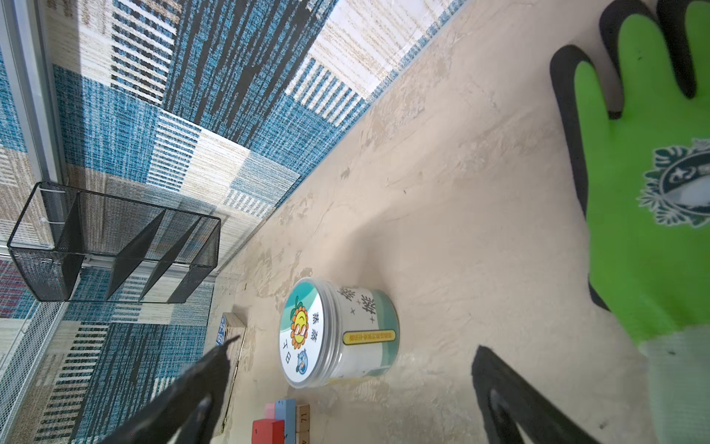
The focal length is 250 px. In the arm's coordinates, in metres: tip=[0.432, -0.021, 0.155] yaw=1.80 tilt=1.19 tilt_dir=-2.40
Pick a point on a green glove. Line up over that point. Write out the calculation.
Green glove: pixel (645, 211)
Spot straight below the gripper: (503, 359)
Gap right in the picture ≈ 0.093 m
Gap up in the picture ≈ 0.061 m
Picture right, in the arm's axes = (cos(yaw), sin(yaw)) = (cos(1.80), sin(1.80)) = (-0.227, 0.974)
Picture up, in the arm's axes = (-sin(yaw), cos(yaw)) = (-0.974, -0.227)
Move = gap right · picture right + gap up · picture up = 0.093 · (-0.227, 0.974) + 0.061 · (-0.974, -0.227) = (-0.081, 0.077) m
Target = tip + move = (0.432, -0.021) + (-0.081, 0.077) = (0.351, 0.056) m
Length of the move = √((-0.081)² + 0.077²) = 0.112 m
Lined up before the move (within 0.02 m)? 0.112 ≥ 0.02, so no
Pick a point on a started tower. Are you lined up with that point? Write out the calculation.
Started tower: pixel (286, 417)
Spot straight below the gripper: (503, 359)
Gap right in the picture ≈ -0.255 m
Gap up in the picture ≈ -0.059 m
Picture right, in the arm's axes = (cos(yaw), sin(yaw)) = (cos(1.80), sin(1.80)) = (-0.227, 0.974)
Picture up, in the arm's axes = (-sin(yaw), cos(yaw)) = (-0.974, -0.227)
Move = gap right · picture right + gap up · picture up = -0.255 · (-0.227, 0.974) + (-0.059) · (-0.974, -0.227) = (0.115, -0.235) m
Target = tip + move = (0.432, -0.021) + (0.115, -0.235) = (0.547, -0.256) m
Length of the move = √(0.115² + (-0.235)²) = 0.262 m
Lined up (within 0.02 m)? 0.262 ≥ 0.02, so no
